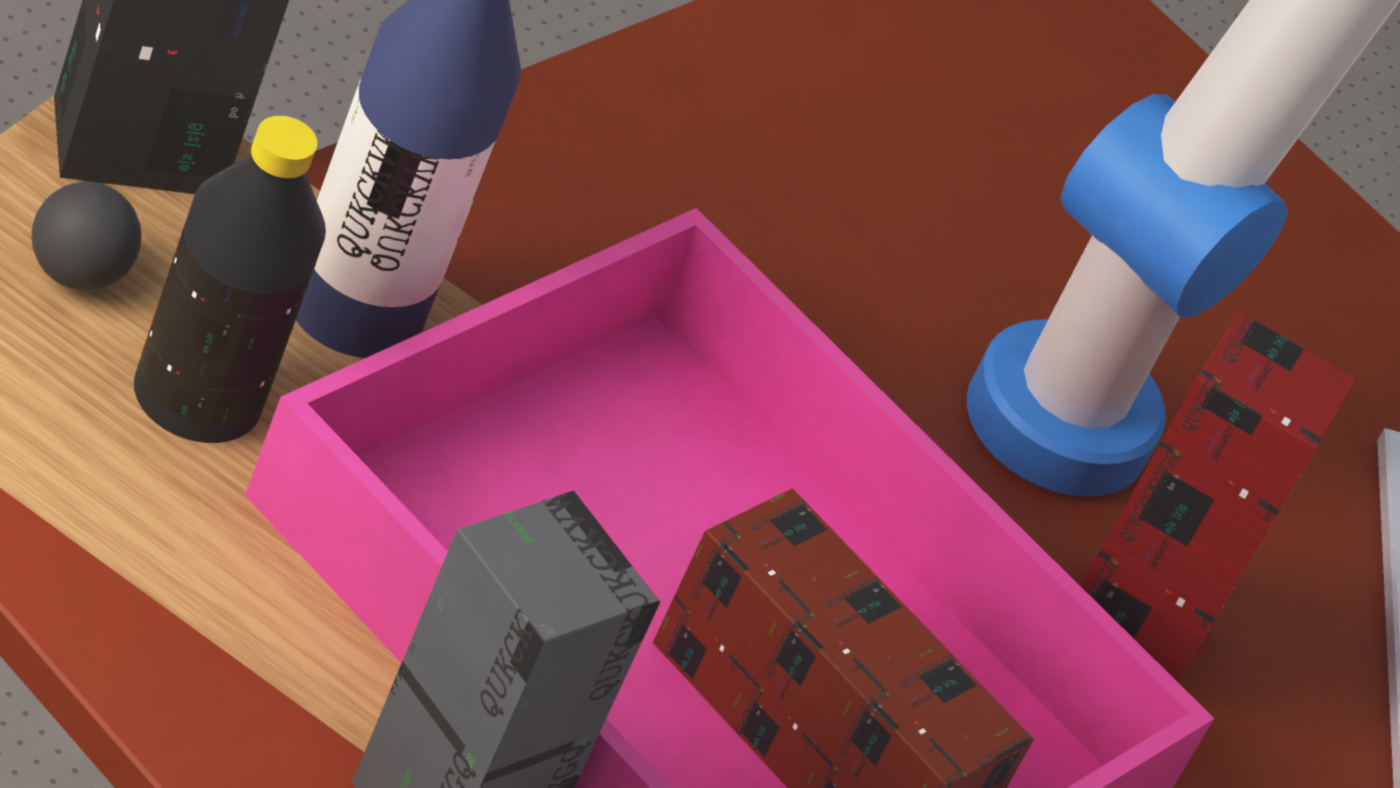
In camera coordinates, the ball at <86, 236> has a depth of 2.45 m.
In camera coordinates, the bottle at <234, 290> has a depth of 2.36 m.
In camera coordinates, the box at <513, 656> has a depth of 2.18 m.
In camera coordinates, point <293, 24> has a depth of 4.06 m.
